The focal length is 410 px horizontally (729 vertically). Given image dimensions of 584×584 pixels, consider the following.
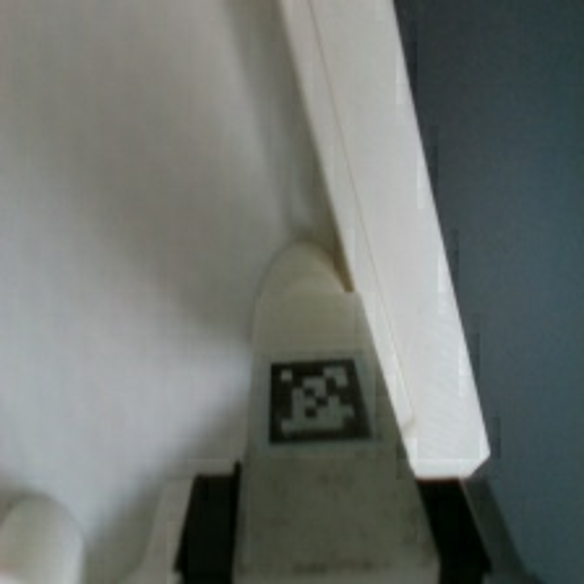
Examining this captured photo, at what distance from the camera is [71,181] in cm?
13.8

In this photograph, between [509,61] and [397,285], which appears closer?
[397,285]

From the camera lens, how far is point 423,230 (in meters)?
0.121

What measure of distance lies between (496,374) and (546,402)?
0.078ft

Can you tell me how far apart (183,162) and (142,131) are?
0.047ft

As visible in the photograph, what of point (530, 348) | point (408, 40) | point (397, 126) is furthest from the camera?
point (530, 348)

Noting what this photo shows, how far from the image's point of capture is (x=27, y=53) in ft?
0.431

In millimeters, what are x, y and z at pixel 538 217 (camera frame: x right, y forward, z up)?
(92, 157, 15)

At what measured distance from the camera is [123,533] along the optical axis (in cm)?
16.0

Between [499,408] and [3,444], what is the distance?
0.191m

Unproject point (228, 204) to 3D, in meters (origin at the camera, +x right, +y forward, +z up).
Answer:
(-0.024, 0.143, 0.016)

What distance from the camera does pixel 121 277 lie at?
0.145 m

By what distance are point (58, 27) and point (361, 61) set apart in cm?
9.6

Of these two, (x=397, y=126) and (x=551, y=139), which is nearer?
(x=397, y=126)

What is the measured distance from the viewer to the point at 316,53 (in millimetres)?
112

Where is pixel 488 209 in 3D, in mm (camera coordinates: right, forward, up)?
(72, 154, 16)

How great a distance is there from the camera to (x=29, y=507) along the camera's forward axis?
0.152 m

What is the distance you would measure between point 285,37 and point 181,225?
0.166ft

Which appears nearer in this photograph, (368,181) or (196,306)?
(368,181)

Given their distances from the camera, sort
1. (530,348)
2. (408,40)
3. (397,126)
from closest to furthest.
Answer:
(397,126) → (408,40) → (530,348)

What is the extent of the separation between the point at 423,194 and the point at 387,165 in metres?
0.012

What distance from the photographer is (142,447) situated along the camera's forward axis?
15.5 centimetres

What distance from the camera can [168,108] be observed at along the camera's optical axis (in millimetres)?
137
